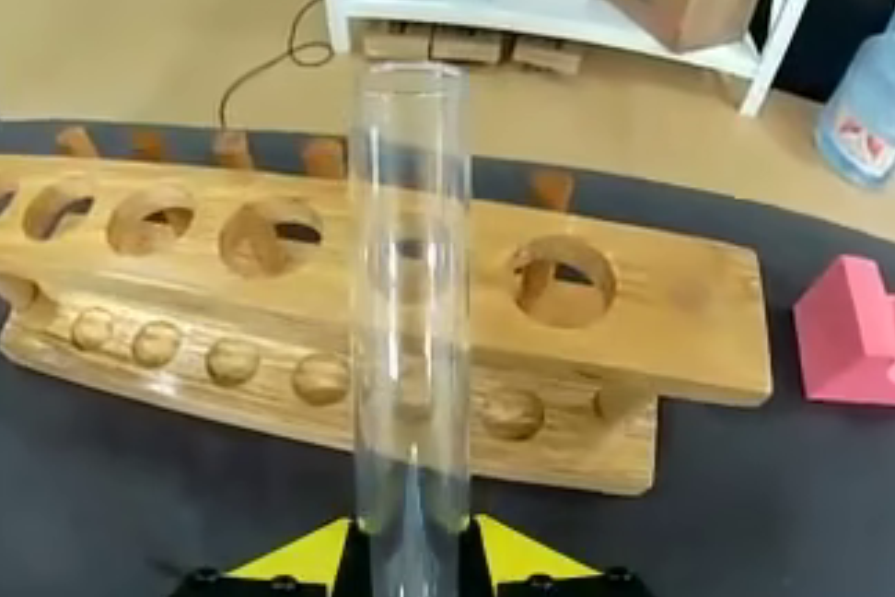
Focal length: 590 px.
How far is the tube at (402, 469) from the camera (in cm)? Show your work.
Actual span: about 1.9 cm
Endpoints: (357, 469), (468, 469)
Span in pixels = 468 - 357 = 111 px
Depth = focal length * actual span / span in pixels = 590 * 1.9 / 111 = 10.1 cm
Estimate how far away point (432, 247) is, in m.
0.09
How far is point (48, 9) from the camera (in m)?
1.78
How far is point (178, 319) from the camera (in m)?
0.18
